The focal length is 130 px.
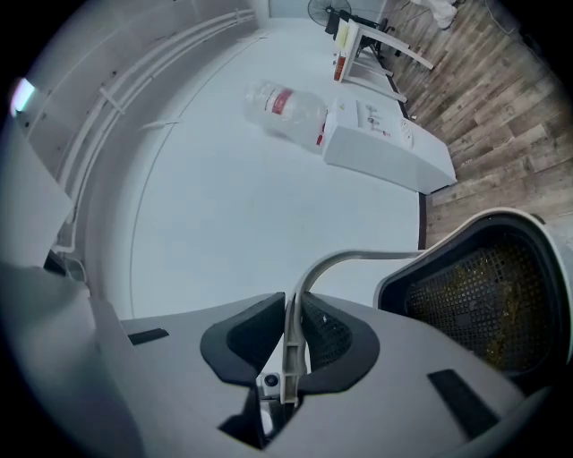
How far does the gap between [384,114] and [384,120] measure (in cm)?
6.3

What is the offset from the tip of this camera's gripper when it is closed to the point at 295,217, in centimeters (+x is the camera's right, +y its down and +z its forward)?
(3.1, -9.4, 52.4)

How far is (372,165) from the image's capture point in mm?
649

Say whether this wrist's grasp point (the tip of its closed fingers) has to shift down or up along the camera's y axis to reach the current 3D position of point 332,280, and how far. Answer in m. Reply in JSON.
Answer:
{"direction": "down", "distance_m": 0.202}

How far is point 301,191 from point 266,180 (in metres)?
0.187

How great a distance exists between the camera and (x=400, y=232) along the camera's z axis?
0.675m

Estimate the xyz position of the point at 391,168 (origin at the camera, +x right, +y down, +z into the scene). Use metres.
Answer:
(0.578, -0.330, 0.628)

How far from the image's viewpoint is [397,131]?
1.656 feet

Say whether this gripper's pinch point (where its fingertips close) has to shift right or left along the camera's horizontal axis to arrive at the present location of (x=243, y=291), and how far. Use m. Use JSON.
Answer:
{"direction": "left", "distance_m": 0.200}

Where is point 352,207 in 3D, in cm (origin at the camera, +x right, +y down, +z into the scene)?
(32.3, -10.1, 66.1)

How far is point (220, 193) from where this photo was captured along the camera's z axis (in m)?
0.636

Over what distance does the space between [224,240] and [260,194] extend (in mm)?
281

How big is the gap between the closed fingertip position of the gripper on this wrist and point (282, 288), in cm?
51.6

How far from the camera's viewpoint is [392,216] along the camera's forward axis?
68.3 cm

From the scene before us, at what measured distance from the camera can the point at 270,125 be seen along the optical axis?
2.109 ft

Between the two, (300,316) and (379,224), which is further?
(379,224)

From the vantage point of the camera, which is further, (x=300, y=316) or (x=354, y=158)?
(x=354, y=158)

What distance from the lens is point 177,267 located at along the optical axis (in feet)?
1.827

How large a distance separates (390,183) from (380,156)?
0.242m

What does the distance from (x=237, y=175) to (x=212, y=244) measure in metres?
0.371

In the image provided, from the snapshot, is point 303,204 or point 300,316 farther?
point 303,204

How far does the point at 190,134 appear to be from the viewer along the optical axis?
0.700m

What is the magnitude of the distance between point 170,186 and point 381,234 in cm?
124.1

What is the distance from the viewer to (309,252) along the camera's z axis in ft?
1.987

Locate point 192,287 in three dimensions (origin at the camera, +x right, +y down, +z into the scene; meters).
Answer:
(-0.479, 0.300, 0.545)
